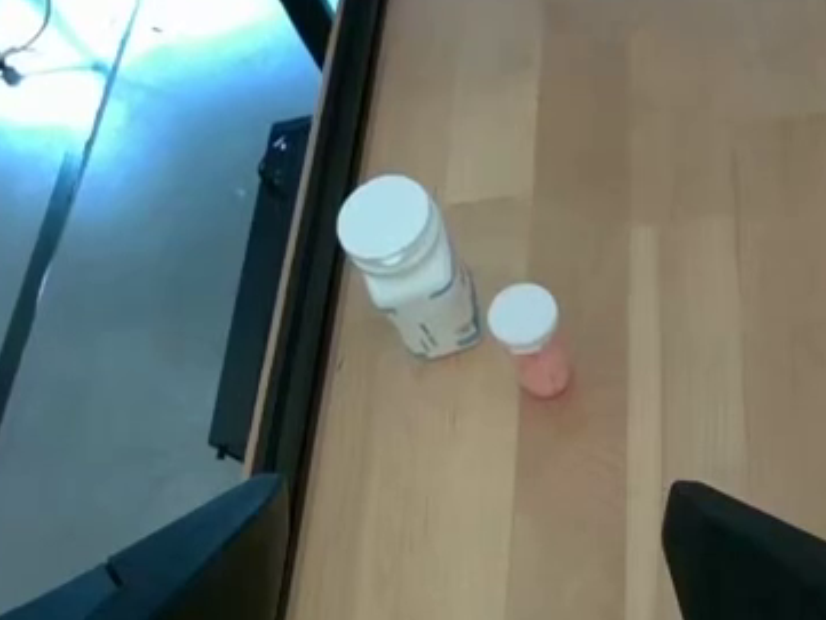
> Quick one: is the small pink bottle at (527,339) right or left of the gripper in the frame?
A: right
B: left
A: right
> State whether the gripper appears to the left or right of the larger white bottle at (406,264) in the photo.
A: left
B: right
B: right
